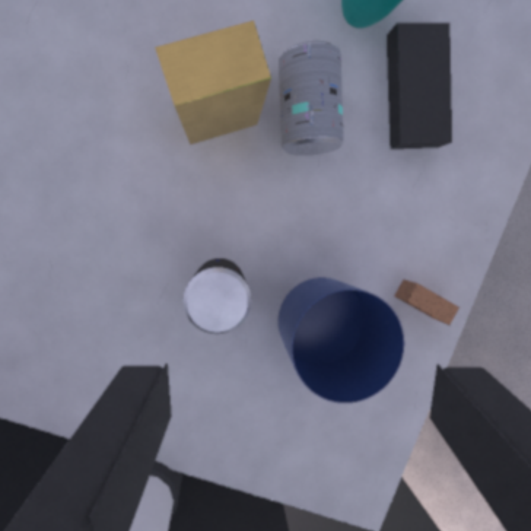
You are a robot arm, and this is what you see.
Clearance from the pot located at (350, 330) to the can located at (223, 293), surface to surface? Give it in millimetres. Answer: 54
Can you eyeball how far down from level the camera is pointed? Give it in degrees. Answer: 81
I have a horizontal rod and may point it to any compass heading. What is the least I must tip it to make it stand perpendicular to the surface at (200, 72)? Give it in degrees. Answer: 90
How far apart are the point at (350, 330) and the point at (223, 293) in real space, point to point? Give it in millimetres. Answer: 222
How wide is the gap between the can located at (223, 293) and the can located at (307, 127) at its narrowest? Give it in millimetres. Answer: 152
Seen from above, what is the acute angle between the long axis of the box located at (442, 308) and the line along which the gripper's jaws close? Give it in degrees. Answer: 29
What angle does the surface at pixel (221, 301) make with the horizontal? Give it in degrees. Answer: 0
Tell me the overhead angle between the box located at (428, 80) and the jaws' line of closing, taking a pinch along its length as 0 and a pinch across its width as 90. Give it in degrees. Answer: 86
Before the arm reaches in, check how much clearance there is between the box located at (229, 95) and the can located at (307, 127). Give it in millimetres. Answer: 25
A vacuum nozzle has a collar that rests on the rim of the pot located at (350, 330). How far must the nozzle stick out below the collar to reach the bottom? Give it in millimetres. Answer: 99
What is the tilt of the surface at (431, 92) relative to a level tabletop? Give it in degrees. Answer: 0
